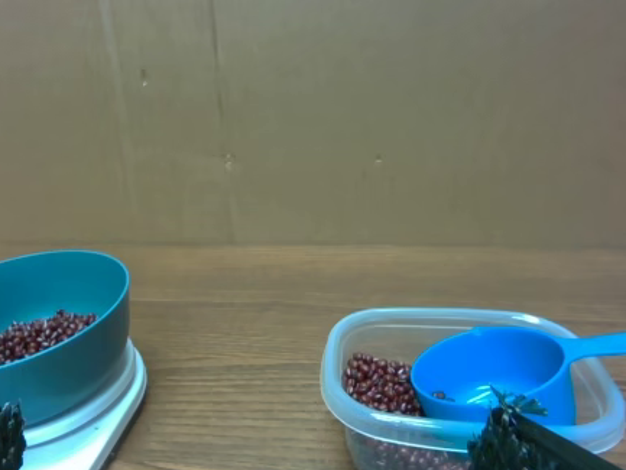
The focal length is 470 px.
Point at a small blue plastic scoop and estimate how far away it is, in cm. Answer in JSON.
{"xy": [513, 360], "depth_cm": 30.1}
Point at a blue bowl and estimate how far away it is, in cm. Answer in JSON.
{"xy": [35, 284], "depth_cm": 40.9}
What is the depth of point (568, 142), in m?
0.521
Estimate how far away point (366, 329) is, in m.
0.334
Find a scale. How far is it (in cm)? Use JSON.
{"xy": [74, 441], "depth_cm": 31.4}
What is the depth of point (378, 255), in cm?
58.9
